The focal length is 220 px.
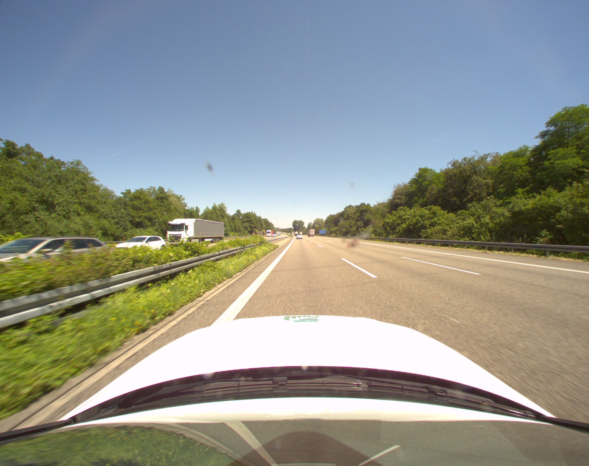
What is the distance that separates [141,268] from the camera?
510cm

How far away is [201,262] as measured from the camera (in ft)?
26.5

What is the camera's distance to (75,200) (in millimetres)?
26502

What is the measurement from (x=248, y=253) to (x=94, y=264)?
976cm

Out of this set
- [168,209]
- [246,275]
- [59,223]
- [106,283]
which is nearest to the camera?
[106,283]

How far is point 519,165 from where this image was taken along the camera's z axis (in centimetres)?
3110

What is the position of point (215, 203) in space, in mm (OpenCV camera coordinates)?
(-26420, -8822, 69730)

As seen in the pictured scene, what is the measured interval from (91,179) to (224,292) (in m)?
40.6

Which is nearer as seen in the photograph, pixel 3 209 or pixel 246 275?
pixel 246 275

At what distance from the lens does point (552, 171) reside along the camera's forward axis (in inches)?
1097

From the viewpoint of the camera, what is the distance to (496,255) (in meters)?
13.6

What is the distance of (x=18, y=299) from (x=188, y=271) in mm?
4923

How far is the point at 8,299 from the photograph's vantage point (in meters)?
2.64

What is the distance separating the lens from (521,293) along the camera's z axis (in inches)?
205

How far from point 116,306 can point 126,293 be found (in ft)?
3.77

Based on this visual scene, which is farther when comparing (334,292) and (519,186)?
(519,186)

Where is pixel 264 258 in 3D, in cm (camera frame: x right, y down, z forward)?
(-223, 171, 1452)

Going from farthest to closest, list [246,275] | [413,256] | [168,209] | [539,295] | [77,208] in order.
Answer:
[168,209], [77,208], [413,256], [246,275], [539,295]

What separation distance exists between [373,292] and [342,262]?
578 cm

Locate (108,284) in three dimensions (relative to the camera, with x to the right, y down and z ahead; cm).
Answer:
(-352, 96, 408)

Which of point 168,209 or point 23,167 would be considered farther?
point 168,209

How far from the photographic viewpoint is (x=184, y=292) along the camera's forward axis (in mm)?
5212

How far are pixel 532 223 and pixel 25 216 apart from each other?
4273 cm
